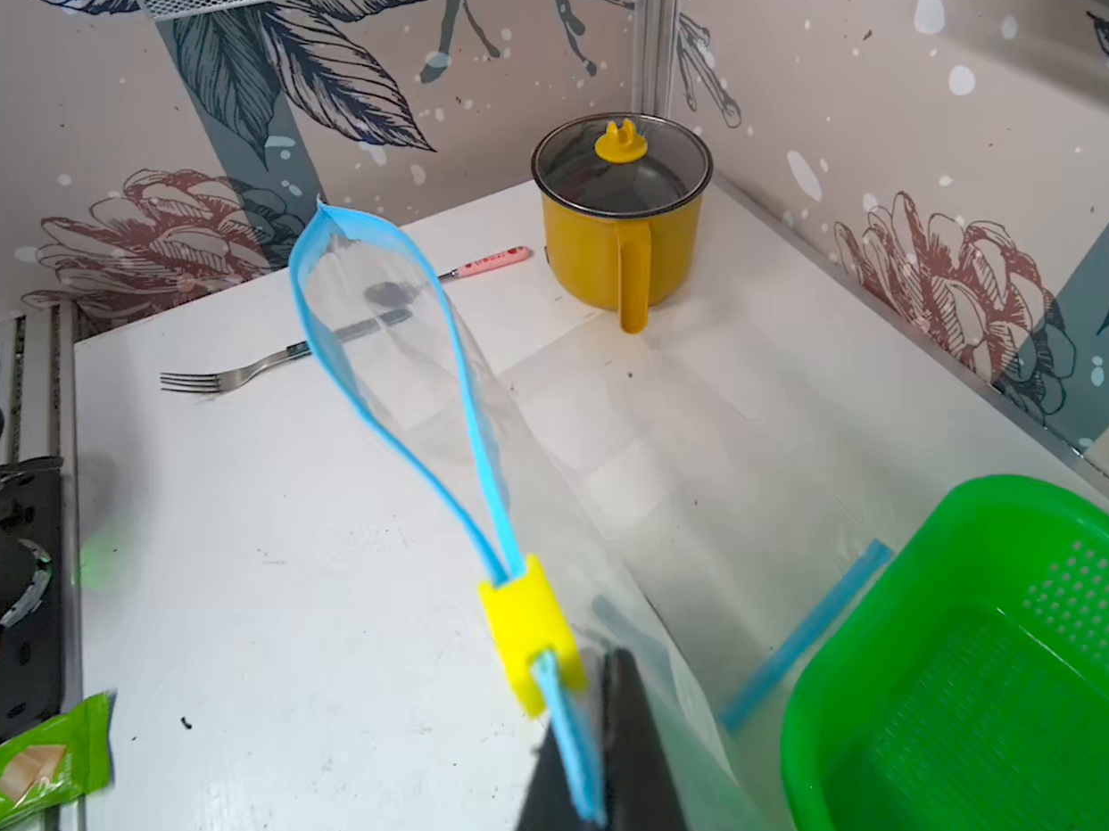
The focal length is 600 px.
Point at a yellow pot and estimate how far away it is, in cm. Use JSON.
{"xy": [619, 168], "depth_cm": 55.8}
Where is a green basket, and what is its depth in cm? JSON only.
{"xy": [1042, 692], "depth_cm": 38.7}
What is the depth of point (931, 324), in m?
0.619
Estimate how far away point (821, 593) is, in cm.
43.4
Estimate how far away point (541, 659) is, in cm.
7.2
